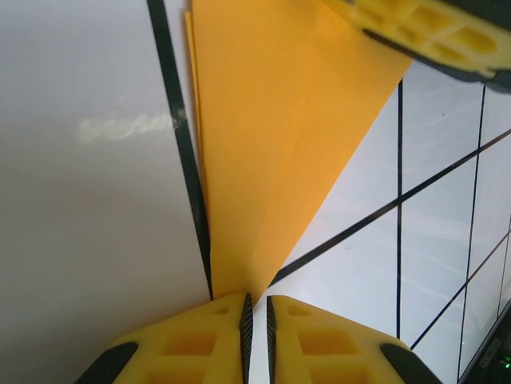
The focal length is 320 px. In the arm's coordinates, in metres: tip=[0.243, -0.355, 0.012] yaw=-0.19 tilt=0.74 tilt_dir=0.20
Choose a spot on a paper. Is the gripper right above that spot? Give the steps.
Paper: at (263, 136)
Going straight down, the gripper lands at: (251, 304)
Error right in the picture ≈ 0.004 m
Error up in the picture ≈ 0.051 m
Picture right, in the arm's axes = (cos(yaw), sin(yaw)) = (cos(-0.19), sin(-0.19)) = (0.982, -0.189)
Picture up, in the arm's axes = (-sin(yaw), cos(yaw)) = (0.189, 0.982)
Move = error right · picture right + error up · picture up = 0.004 · (0.982, -0.189) + 0.051 · (0.189, 0.982) = (0.014, 0.049) m
New position = tip + move = (0.243, -0.355) + (0.014, 0.049) = (0.257, -0.306) m
Distance to move = √(0.014² + 0.049²) = 0.051 m
Lined up (within 0.02 m)? 0.051 ≥ 0.02, so no
